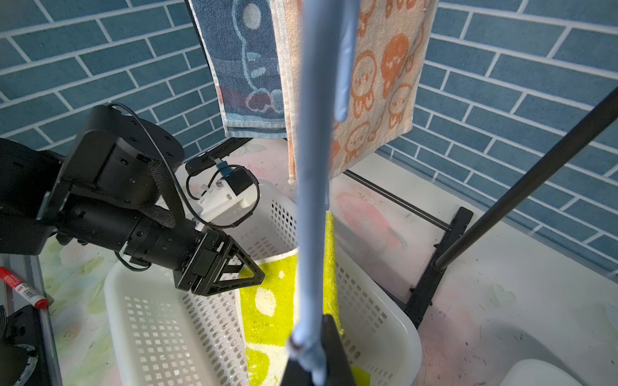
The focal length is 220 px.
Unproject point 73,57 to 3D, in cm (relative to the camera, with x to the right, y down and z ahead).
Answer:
(-44.8, -25.1, 40.6)

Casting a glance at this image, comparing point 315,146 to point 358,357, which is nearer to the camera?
point 315,146

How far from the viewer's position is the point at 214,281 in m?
0.237

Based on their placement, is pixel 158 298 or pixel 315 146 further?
pixel 158 298

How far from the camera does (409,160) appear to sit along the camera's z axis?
57.5cm

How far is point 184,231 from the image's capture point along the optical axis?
0.728 feet

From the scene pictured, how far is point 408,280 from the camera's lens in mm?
382

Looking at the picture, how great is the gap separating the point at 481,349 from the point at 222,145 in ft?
2.192

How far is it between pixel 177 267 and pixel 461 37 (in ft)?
1.762

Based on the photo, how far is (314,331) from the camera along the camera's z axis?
70mm

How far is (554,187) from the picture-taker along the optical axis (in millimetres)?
390

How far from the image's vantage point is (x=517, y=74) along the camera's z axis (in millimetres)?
351

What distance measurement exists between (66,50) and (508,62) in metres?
0.770

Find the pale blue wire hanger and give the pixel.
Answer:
[311,200]

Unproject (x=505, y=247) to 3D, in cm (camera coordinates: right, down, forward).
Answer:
(37.4, 8.5, 41.8)

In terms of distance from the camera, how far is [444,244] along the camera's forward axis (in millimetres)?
405

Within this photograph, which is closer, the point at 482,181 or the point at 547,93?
the point at 547,93

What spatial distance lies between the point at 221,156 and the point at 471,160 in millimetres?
607
